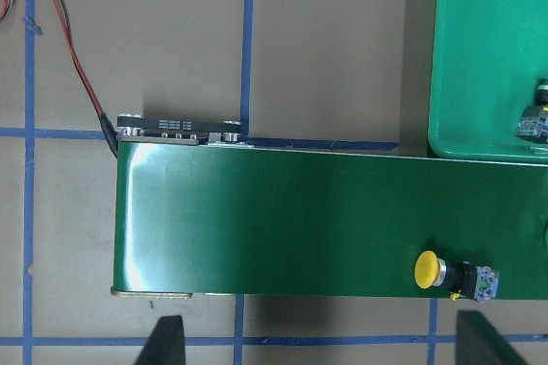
(1) With an aperture of 1 cm, is the gripper wide enough for the yellow button at <427, 266>?
Solution: nope
(2) Considering only horizontal position, should the yellow button at <427, 266> be moved right or left to be centred in the frame?
Solution: left
